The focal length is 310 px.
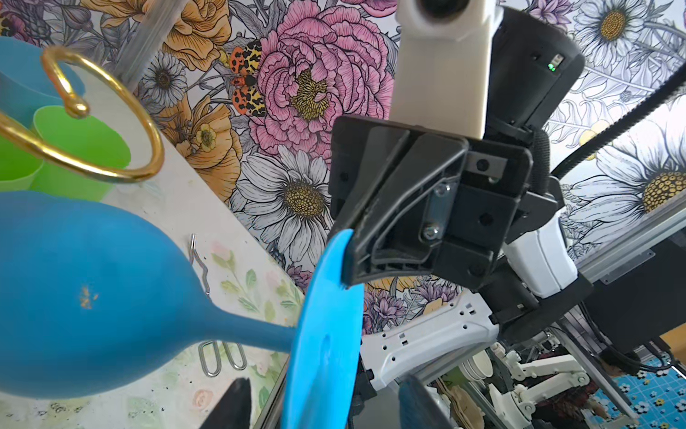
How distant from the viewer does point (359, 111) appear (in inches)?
27.54

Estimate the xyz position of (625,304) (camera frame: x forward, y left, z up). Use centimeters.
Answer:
(72.9, -63.0, -19.0)

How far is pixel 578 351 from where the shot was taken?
0.840m

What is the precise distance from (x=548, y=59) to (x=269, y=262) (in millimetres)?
626

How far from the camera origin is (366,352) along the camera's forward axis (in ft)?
1.493

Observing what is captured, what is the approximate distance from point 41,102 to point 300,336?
1.272 feet

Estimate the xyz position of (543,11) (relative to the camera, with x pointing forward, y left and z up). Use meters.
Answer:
(0.607, -0.372, 0.353)

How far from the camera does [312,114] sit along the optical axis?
2.355ft

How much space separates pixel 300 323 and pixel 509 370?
54.33 inches

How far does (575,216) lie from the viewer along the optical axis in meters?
0.674

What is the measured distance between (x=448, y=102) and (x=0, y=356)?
7.74 inches

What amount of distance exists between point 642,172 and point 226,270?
82.3 cm

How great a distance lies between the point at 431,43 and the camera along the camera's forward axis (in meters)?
0.141

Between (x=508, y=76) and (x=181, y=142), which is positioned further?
(x=181, y=142)

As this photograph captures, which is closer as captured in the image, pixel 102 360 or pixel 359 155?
pixel 102 360

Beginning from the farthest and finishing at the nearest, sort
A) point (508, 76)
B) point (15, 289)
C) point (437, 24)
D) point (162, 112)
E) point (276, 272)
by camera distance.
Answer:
point (162, 112)
point (276, 272)
point (508, 76)
point (437, 24)
point (15, 289)

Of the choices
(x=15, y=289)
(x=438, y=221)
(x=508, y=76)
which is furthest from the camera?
(x=508, y=76)

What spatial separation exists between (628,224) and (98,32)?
3.803 feet

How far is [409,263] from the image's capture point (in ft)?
0.508

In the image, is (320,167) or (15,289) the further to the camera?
(320,167)

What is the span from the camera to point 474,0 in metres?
0.124

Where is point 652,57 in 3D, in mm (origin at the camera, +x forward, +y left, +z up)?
(597, -557, 264)

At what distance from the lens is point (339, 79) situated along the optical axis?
691mm
